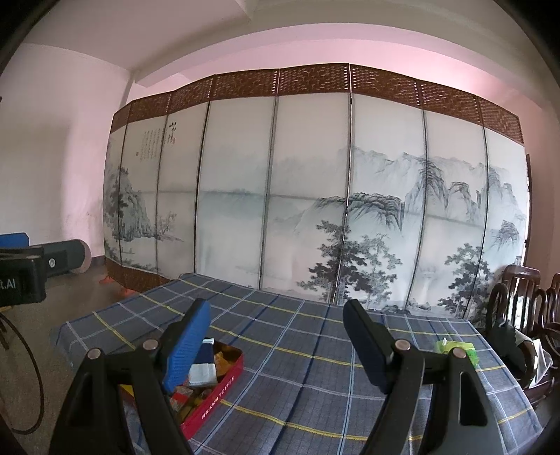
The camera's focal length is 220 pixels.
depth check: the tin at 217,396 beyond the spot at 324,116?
no
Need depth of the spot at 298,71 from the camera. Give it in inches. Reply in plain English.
Somewhere near 44.2 inches.
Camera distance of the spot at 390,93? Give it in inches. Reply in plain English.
It's about 38.3 inches away.
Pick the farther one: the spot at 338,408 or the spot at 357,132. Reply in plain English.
I'd go with the spot at 357,132.
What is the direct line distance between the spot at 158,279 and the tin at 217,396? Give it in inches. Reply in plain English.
Around 66.3 inches.
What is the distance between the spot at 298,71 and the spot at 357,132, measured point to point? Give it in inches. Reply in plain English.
Approximately 24.5 inches.
